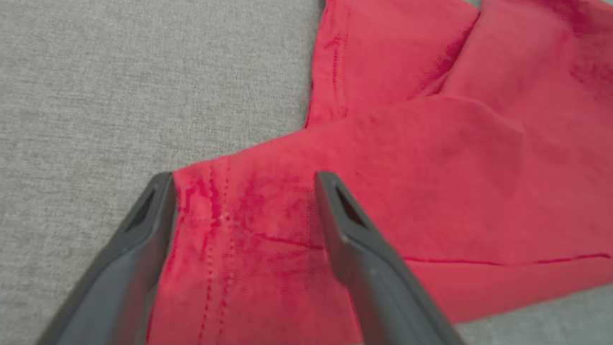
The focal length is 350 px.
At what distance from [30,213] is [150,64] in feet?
0.263

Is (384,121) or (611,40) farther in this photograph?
(611,40)

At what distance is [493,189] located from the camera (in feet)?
0.501

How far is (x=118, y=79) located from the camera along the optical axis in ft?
0.440

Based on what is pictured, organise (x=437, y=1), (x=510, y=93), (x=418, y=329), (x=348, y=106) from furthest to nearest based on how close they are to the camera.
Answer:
1. (x=437, y=1)
2. (x=510, y=93)
3. (x=348, y=106)
4. (x=418, y=329)

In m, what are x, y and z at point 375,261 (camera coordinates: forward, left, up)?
(0.077, -0.014, -0.019)

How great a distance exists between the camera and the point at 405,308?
6.9cm

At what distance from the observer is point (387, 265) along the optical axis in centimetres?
7.6

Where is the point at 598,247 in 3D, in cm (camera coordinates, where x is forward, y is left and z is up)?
(16.0, -12.1, -3.1)

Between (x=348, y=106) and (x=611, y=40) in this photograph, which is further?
(x=611, y=40)

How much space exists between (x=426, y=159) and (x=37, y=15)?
0.183 metres

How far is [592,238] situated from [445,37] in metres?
0.132

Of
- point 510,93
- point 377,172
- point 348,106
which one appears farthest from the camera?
point 510,93

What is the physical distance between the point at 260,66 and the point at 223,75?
0.021 metres

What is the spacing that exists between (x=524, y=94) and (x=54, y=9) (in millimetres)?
263

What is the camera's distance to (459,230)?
0.448 ft

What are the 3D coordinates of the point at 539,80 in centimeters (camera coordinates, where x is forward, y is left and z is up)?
(23.7, -14.7, 5.9)

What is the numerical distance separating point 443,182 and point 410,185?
0.015 metres

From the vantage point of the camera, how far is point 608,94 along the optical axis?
0.245 meters

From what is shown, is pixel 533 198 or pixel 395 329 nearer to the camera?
pixel 395 329

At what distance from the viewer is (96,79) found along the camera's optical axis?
130 millimetres

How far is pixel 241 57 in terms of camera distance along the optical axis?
0.167m

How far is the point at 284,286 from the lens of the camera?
100 millimetres
